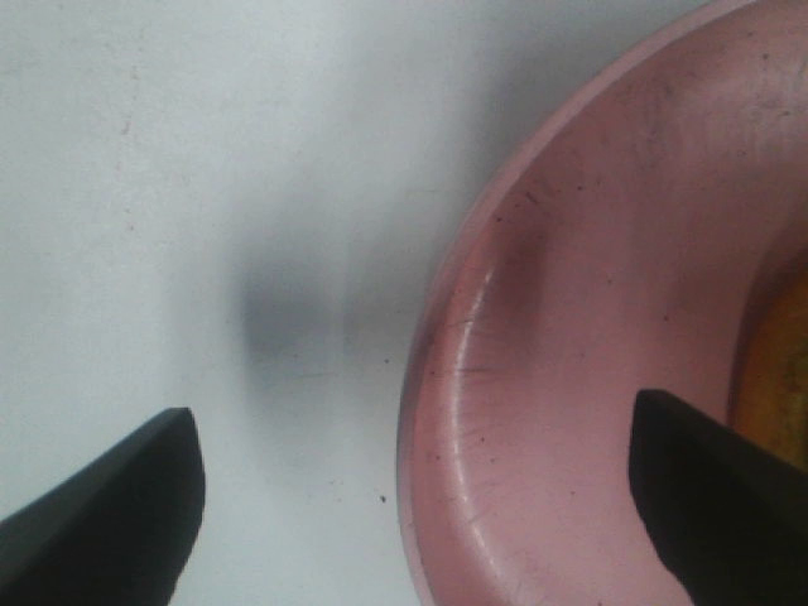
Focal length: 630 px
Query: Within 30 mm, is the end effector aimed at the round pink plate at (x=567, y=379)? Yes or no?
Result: No.
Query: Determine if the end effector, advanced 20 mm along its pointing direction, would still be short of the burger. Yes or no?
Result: Yes.
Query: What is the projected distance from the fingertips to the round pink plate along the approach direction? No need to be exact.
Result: 40 mm.
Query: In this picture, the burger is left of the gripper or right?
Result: Right.
